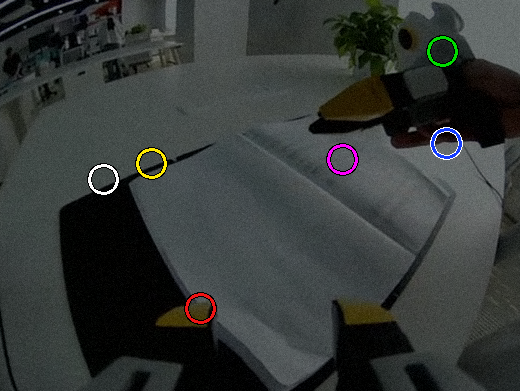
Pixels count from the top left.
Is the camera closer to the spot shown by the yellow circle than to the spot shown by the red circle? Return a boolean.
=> false
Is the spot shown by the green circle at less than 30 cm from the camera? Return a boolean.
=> true
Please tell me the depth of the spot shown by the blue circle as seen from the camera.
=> ~43.9 cm
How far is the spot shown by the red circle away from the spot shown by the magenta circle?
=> ~28.9 cm
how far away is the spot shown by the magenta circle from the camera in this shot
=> ~32.9 cm
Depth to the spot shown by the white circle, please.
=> ~29.9 cm
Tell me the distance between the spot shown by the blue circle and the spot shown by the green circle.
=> ~41.5 cm
